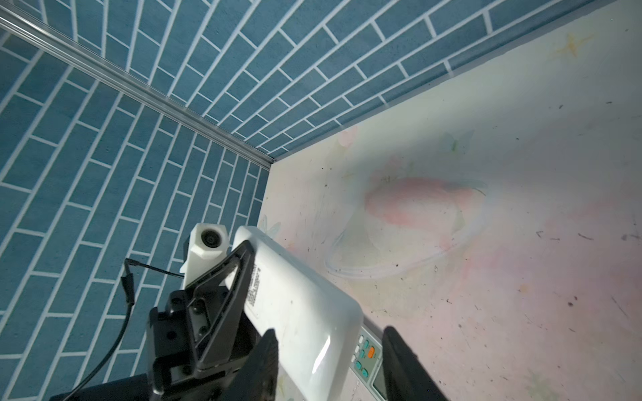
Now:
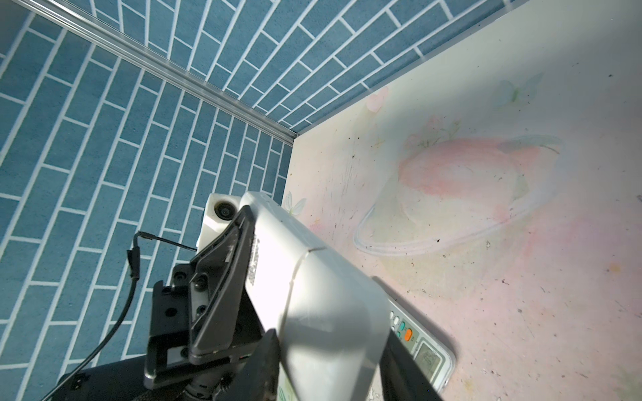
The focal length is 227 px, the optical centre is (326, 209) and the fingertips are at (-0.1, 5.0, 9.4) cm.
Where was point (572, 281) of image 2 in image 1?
[496, 300]
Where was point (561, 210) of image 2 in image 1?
[488, 241]
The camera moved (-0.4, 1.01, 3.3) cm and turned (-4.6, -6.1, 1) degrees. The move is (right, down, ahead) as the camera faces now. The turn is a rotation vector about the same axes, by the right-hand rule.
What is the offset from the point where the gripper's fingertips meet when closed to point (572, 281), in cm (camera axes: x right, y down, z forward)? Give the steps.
In image 1: (496, 300)
Lens distortion: small
With the camera's turn undone = (496, 300) rotated by (4.6, 6.1, -1) degrees = (533, 283)
Parallax in x = 533 - 572 = -39 px
Pixels from centre = 533 - 326 = 207 px
Depth = (focal length * move right - pixels from centre * move ahead) / parallax = (227 * (-0.4) - 207 * 3.3) / (-39) = (-90.8 - 683.1) / (-39) = -773.9 / (-39) = 19.8 cm
Right of the camera ~ 21.6 cm
Down from the camera ~ 5.8 cm
Offset = (right, down, depth) - fingertips = (21.6, 5.8, 19.8) - (-0.1, 5.0, 9.4) = (21.7, 0.8, 10.4) cm
Between the fingers? no
